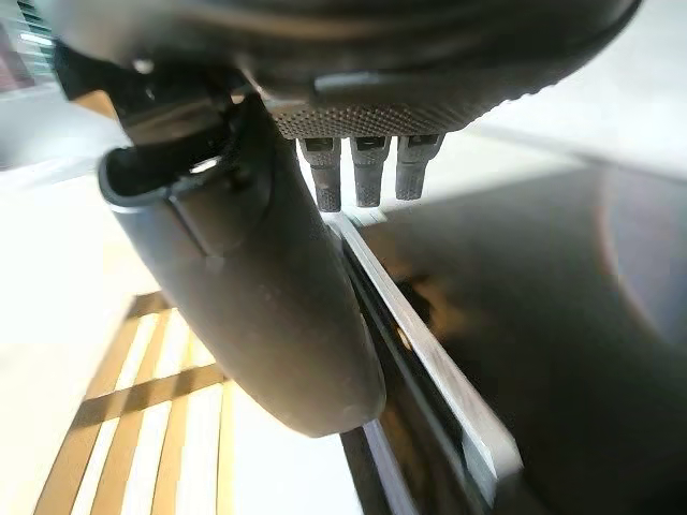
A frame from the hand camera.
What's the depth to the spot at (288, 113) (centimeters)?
8.3 centimeters
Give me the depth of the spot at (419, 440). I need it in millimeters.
167 millimeters
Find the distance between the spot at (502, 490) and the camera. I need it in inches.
5.2 inches
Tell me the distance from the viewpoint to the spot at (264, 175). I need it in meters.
0.059 meters
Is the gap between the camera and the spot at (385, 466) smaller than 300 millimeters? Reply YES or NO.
YES
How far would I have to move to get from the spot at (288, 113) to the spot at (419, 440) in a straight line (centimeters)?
16.2 centimeters
